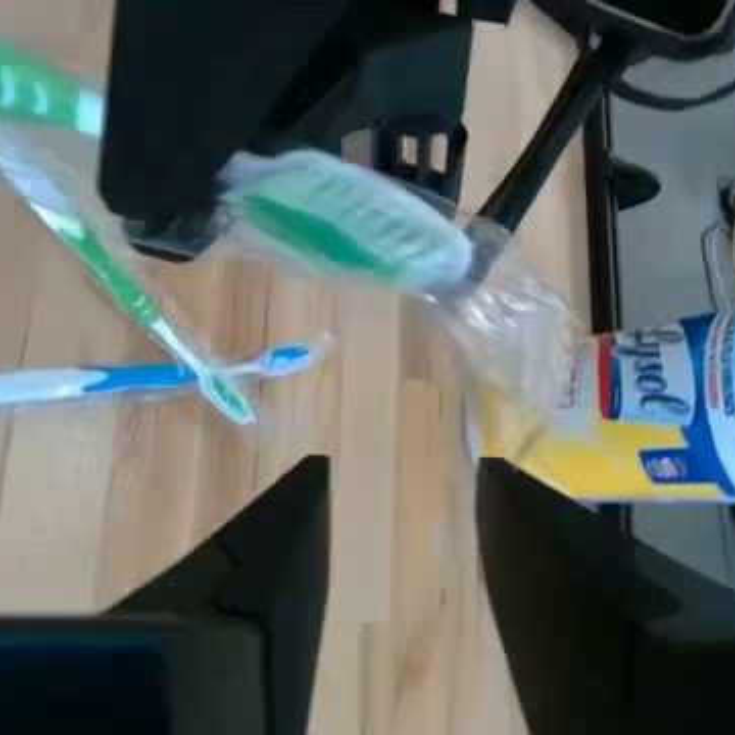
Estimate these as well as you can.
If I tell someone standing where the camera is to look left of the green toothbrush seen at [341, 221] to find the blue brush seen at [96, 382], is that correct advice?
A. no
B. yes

B.

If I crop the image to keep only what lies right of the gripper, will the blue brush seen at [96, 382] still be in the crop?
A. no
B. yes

A.

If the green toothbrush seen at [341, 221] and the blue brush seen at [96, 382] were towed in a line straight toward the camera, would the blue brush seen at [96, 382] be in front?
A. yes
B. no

B.

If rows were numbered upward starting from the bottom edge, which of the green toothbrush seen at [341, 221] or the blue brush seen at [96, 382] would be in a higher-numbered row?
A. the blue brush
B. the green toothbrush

B.

